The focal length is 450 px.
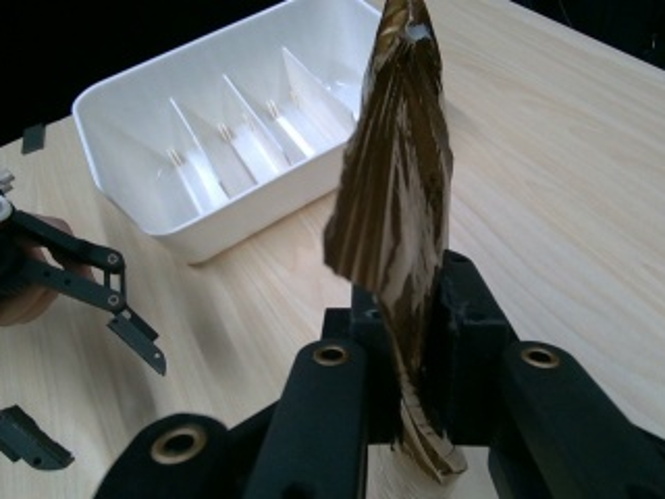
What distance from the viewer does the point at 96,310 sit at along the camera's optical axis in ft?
1.150

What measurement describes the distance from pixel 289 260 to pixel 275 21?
206 mm

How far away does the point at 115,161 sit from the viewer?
0.354 meters

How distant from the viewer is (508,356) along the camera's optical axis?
6.9 centimetres

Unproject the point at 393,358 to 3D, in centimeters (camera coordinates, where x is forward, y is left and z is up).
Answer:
(7.6, -1.1, -1.9)

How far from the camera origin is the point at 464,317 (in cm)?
7.3

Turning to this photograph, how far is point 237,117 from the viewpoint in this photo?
420 millimetres

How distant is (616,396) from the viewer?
23.4cm

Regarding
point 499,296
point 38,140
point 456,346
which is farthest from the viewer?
point 38,140

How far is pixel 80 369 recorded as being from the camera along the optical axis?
32.3cm

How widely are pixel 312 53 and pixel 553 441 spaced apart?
41.6 cm

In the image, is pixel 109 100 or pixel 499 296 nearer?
pixel 499 296

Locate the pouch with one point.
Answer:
(391, 206)

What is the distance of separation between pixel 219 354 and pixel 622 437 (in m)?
0.282

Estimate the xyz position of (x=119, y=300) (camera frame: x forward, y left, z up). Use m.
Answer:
(0.247, 0.112, -0.027)

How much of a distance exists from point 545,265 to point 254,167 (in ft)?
0.820

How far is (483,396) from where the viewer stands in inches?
2.95

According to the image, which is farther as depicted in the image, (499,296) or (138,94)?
(138,94)
